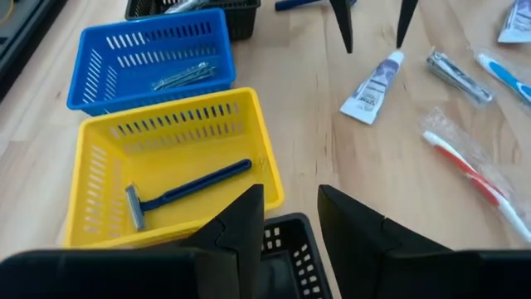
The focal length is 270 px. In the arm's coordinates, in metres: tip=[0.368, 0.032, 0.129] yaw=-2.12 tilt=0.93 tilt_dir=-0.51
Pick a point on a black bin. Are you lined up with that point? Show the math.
Black bin: at (286, 244)
Spot straight below the gripper: (288, 263)
Error right in the picture ≈ -0.001 m
Error up in the picture ≈ 0.013 m
Picture right, in the arm's axes = (cos(yaw), sin(yaw)) = (cos(-2.12), sin(-2.12)) = (-0.522, -0.853)
Picture up, in the arm's axes = (-sin(yaw), cos(yaw)) = (0.853, -0.522)
Move = error right × picture right + error up × picture up = -0.001 × (-0.522, -0.853) + 0.013 × (0.853, -0.522) = (0.012, -0.006) m
Goal = tip + move = (0.368, 0.032) + (0.012, -0.006) = (0.380, 0.026) m
Distance to move = √(0.012² + (-0.006)²) = 0.013 m
Lined up (within 0.02 m)? 0.013 < 0.02, so yes
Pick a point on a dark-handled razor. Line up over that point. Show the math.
Dark-handled razor: at (187, 187)
Spot straight below the gripper: (288, 263)
Error right in the picture ≈ -0.089 m
Error up in the picture ≈ 0.064 m
Picture right, in the arm's axes = (cos(yaw), sin(yaw)) = (cos(-2.12), sin(-2.12)) = (-0.522, -0.853)
Picture up, in the arm's axes = (-sin(yaw), cos(yaw)) = (0.853, -0.522)
Move = error right × picture right + error up × picture up = -0.089 × (-0.522, -0.853) + 0.064 × (0.853, -0.522) = (0.101, 0.043) m
Goal = tip + move = (0.368, 0.032) + (0.101, 0.043) = (0.469, 0.075) m
Distance to move = √(0.101² + 0.043²) = 0.110 m
Lined up before the move (within 0.02 m)? 0.110 ≥ 0.02, so no
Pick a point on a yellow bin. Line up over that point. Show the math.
Yellow bin: at (100, 167)
Spot straight below the gripper: (288, 263)
Error right in the picture ≈ -0.158 m
Error up in the picture ≈ 0.070 m
Picture right, in the arm's axes = (cos(yaw), sin(yaw)) = (cos(-2.12), sin(-2.12)) = (-0.522, -0.853)
Picture up, in the arm's axes = (-sin(yaw), cos(yaw)) = (0.853, -0.522)
Move = error right × picture right + error up × picture up = -0.158 × (-0.522, -0.853) + 0.070 × (0.853, -0.522) = (0.142, 0.098) m
Goal = tip + move = (0.368, 0.032) + (0.142, 0.098) = (0.510, 0.130) m
Distance to move = √(0.142² + 0.098²) = 0.173 m
Lined up before the move (within 0.02 m)? 0.173 ≥ 0.02, so no
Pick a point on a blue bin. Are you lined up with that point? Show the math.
Blue bin: at (145, 50)
Spot straight below the gripper: (288, 263)
Error right in the picture ≈ -0.160 m
Error up in the picture ≈ 0.231 m
Picture right, in the arm's axes = (cos(yaw), sin(yaw)) = (cos(-2.12), sin(-2.12)) = (-0.522, -0.853)
Picture up, in the arm's axes = (-sin(yaw), cos(yaw)) = (0.853, -0.522)
Move = error right × picture right + error up × picture up = -0.160 × (-0.522, -0.853) + 0.231 × (0.853, -0.522) = (0.281, 0.016) m
Goal = tip + move = (0.368, 0.032) + (0.281, 0.016) = (0.649, 0.048) m
Distance to move = √(0.281² + 0.016²) = 0.281 m
Lined up (within 0.02 m)? 0.281 ≥ 0.02, so no
